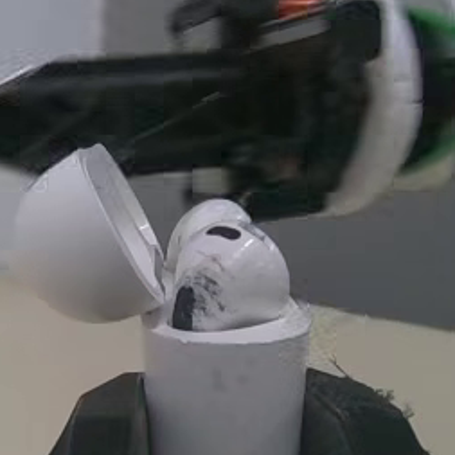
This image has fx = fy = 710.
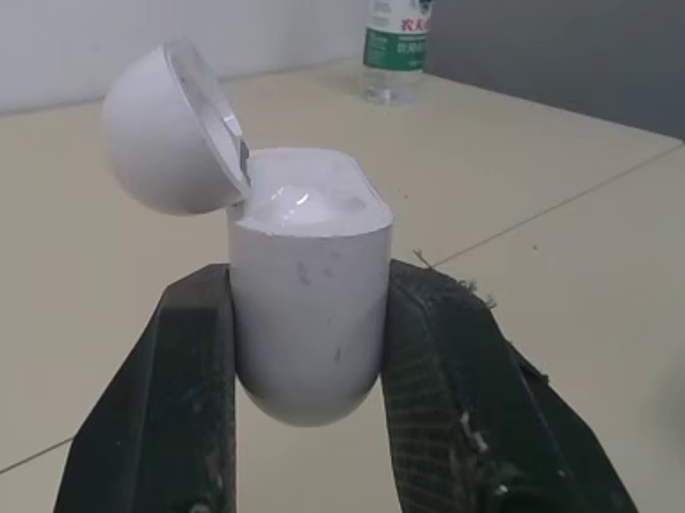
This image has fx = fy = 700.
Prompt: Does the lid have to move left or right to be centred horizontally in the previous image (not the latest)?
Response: Right

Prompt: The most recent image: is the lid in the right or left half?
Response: Left

